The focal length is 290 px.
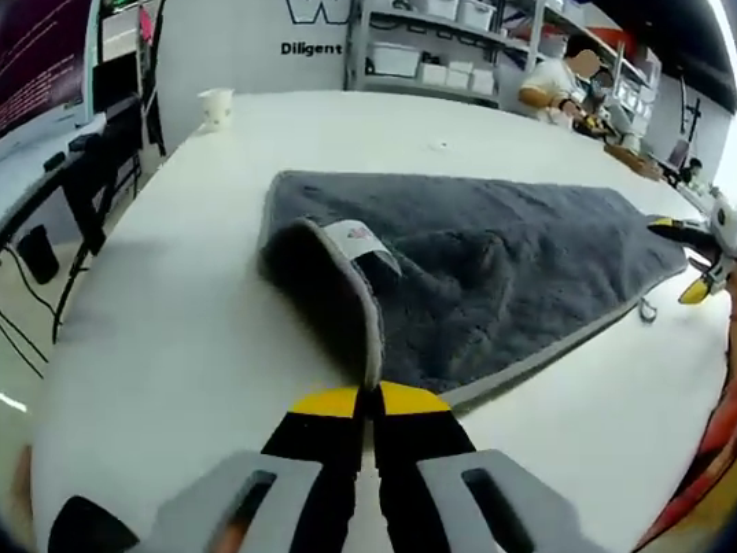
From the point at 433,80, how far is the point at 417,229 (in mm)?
2461

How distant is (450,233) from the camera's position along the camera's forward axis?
247 millimetres

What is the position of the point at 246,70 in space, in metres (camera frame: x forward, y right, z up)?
(1.860, -1.048, 1.735)

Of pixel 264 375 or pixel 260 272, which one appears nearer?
pixel 264 375

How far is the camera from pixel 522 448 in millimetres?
130

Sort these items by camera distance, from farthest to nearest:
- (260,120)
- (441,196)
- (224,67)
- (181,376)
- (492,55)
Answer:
(492,55) > (224,67) > (260,120) > (441,196) > (181,376)

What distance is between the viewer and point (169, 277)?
195 mm

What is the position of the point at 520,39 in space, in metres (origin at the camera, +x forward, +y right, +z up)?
(1.848, 1.536, 2.307)

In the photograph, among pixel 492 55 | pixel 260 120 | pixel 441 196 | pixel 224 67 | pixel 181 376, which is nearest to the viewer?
pixel 181 376

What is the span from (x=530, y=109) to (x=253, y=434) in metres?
1.821

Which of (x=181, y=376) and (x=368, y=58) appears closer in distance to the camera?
(x=181, y=376)

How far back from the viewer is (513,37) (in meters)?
1.886

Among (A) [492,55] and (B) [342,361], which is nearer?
(B) [342,361]

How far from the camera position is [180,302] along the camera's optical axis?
181 mm

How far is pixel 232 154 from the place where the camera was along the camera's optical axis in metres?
0.380

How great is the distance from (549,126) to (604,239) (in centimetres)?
109.3

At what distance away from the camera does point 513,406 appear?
0.491 ft

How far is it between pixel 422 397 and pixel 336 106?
0.751m

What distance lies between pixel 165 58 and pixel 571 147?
2820mm

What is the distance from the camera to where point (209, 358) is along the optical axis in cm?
15.5

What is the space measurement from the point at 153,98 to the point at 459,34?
112.80 inches

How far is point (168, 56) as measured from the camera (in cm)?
143.4

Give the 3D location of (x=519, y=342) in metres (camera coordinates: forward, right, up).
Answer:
(0.178, 0.104, -0.047)
